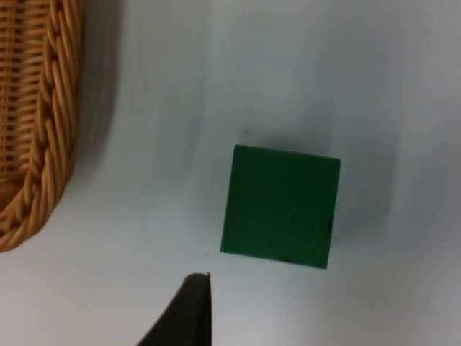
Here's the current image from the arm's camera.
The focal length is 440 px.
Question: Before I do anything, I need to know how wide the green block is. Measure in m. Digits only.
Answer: 0.048

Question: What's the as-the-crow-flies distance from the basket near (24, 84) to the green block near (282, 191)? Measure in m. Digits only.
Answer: 0.161

